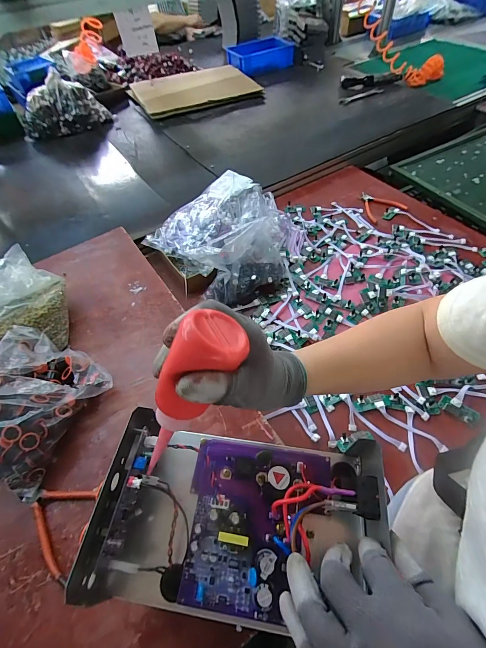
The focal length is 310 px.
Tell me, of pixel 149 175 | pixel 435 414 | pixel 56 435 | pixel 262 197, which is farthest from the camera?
pixel 149 175

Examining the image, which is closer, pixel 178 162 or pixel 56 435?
pixel 56 435

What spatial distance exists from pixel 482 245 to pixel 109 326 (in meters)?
0.907

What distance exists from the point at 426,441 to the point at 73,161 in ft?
4.469

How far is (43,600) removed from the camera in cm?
36.7

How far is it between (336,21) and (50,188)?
184.1cm

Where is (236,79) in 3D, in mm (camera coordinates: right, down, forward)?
(-29, -1089, 1409)

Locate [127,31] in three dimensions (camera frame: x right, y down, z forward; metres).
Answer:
(-0.472, -1.188, 1.288)

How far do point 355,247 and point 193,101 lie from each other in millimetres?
1023

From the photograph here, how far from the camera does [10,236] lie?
0.968 meters

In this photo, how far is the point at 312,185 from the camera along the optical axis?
1.029 m

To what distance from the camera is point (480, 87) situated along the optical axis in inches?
51.16

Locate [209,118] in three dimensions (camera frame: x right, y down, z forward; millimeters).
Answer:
(-132, -821, 1265)

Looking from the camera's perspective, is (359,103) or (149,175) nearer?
(149,175)

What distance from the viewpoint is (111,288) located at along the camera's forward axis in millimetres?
675

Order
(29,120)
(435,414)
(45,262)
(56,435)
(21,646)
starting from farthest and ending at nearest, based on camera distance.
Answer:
(29,120) → (45,262) → (435,414) → (56,435) → (21,646)

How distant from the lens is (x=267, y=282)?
2.373 ft

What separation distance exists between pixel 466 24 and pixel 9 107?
248.8 cm

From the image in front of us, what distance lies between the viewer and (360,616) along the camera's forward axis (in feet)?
0.613

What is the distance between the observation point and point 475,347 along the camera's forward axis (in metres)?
0.271

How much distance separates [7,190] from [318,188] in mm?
1043

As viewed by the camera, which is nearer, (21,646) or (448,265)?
(21,646)

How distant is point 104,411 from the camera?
50.4 centimetres
